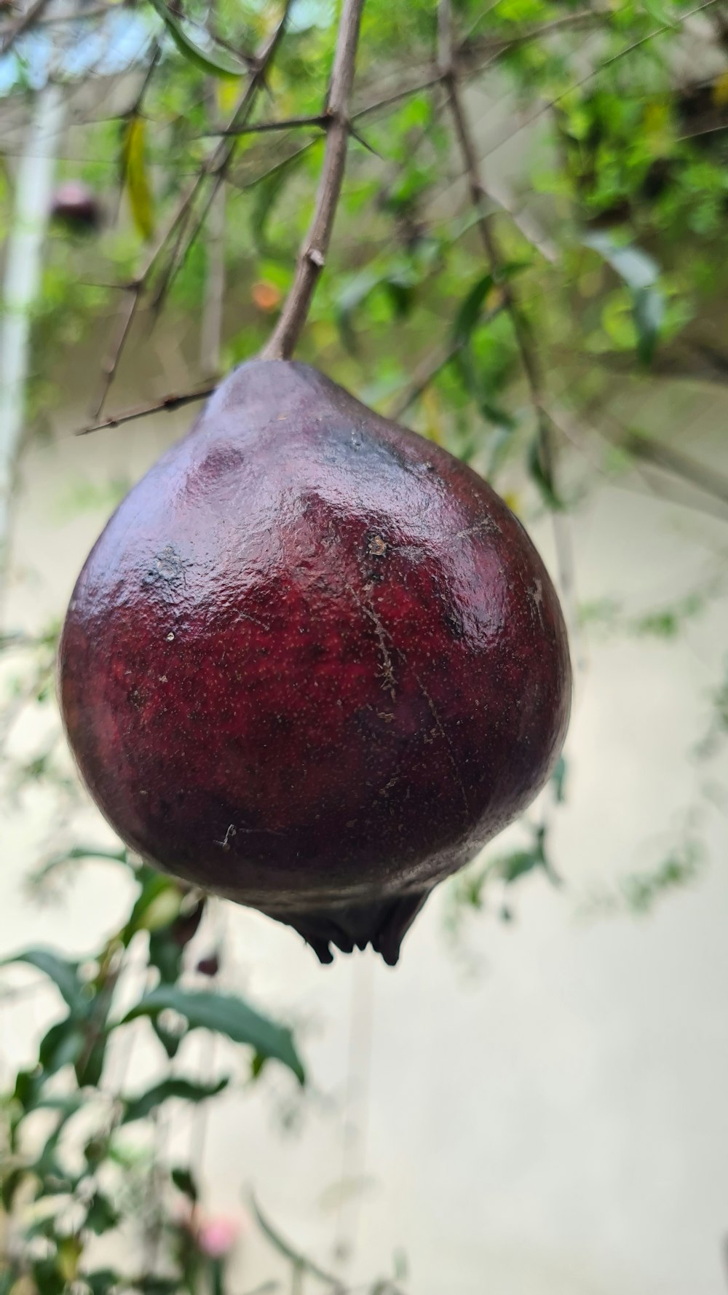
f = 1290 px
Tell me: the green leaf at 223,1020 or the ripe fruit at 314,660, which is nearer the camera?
ripe fruit
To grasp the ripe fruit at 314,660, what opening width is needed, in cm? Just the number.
8.1
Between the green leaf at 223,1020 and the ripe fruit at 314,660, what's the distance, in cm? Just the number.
14.4
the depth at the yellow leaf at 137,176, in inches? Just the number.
13.1
